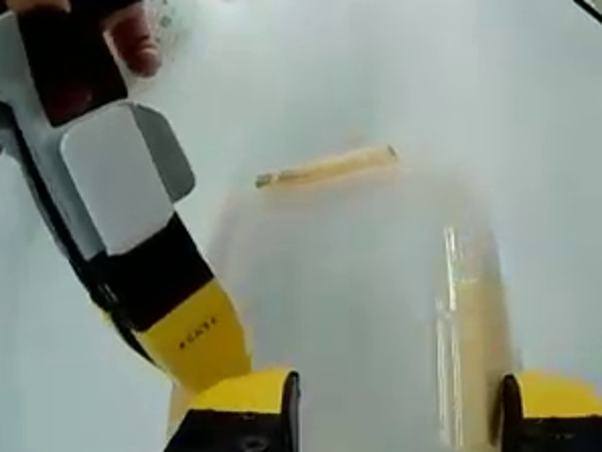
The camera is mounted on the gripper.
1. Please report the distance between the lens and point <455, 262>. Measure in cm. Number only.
19.6
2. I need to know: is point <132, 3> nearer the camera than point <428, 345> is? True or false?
True.
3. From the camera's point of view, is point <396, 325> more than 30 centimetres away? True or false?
False.
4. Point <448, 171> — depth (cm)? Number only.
22.4
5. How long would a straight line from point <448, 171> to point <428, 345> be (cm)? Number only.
9.9
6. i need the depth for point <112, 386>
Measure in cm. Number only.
28.9
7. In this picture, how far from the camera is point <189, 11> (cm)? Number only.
59.4
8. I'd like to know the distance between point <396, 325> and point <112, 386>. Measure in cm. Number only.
22.8
